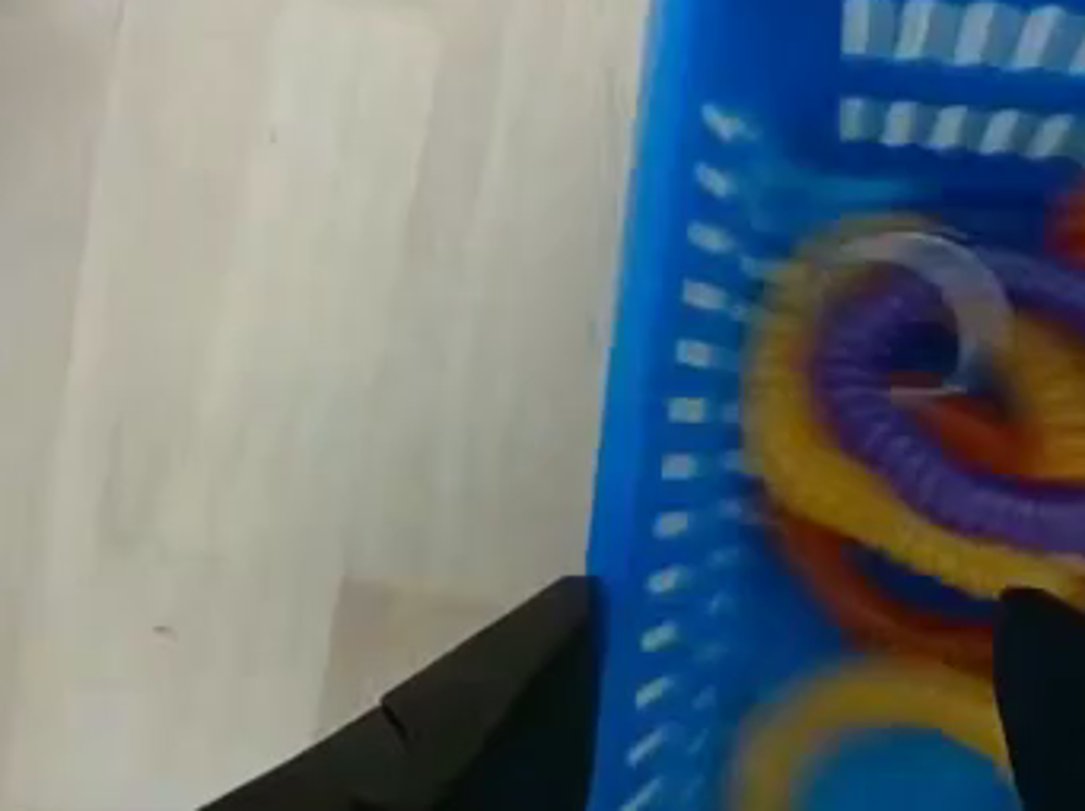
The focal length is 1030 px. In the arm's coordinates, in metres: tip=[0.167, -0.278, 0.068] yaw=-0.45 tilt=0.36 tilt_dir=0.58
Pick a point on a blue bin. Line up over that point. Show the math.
Blue bin: pixel (924, 52)
Where the gripper would land: (720, 569)
Offset right in the picture: about 0.023 m
Offset up in the picture: about 0.067 m
Picture right, in the arm's axes = (cos(yaw), sin(yaw)) = (cos(-0.45), sin(-0.45)) = (0.900, -0.435)
Picture up, in the arm's axes = (-sin(yaw), cos(yaw)) = (0.435, 0.900)
Move = offset right * picture right + offset up * picture up = 0.023 * (0.900, -0.435) + 0.067 * (0.435, 0.900) = (0.050, 0.050) m
Goal = tip + move = (0.167, -0.278) + (0.050, 0.050) = (0.217, -0.228) m
Distance to move = sqrt(0.050^2 + 0.050^2) = 0.071 m
Lined up before moving (within 0.02 m)? 0.071 >= 0.02, so no
